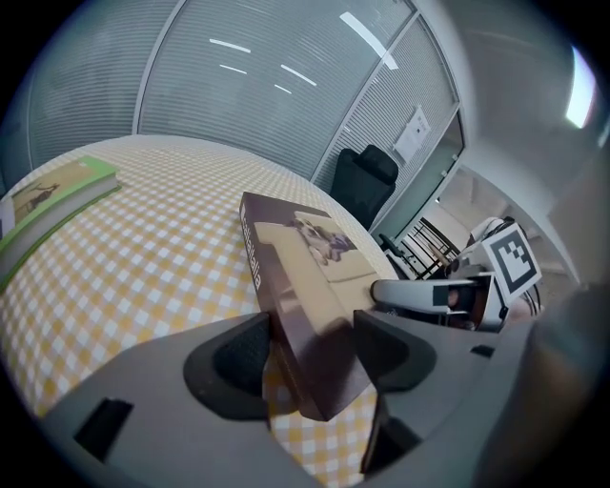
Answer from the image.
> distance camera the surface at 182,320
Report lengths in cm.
8.0cm.
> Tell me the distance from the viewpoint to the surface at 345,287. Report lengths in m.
0.119m.
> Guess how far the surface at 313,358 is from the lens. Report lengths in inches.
2.8in.
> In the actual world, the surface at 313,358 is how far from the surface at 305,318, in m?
0.026m.
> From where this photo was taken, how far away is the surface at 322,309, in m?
0.099m.
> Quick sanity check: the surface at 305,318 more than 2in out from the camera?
Yes.
